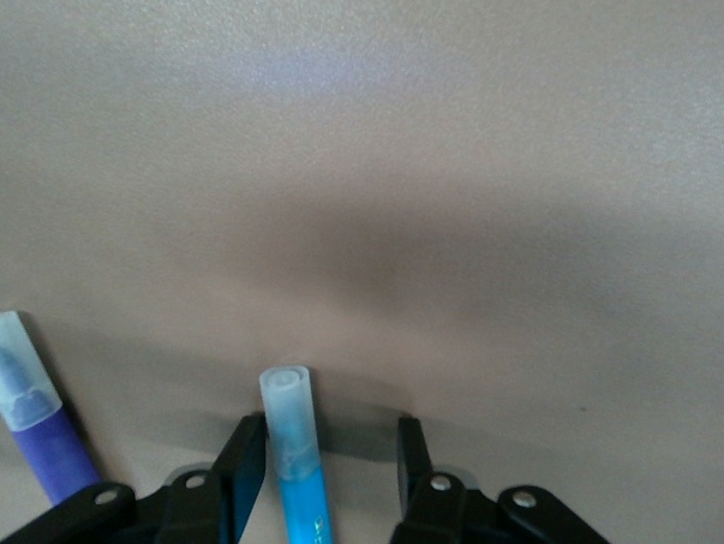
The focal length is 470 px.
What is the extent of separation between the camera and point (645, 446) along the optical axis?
157 millimetres

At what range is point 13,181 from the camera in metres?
0.13

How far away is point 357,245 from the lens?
0.14 m

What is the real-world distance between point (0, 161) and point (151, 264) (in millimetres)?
50

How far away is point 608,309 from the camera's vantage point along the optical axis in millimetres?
142

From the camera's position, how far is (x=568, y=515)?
10.1 centimetres

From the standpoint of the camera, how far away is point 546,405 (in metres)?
0.15

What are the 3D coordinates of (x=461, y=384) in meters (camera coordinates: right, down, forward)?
(0.033, 0.037, 0.151)

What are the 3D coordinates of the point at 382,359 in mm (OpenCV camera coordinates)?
(7, 28, 149)

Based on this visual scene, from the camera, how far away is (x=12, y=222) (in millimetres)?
138

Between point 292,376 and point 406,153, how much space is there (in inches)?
3.03

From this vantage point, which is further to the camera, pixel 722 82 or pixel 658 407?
pixel 658 407

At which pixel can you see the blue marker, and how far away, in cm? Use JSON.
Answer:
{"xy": [299, 478], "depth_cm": 15.1}

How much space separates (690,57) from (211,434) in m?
0.18

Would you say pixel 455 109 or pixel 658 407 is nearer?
pixel 455 109

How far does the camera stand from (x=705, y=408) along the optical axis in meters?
0.15

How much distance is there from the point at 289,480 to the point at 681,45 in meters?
0.17
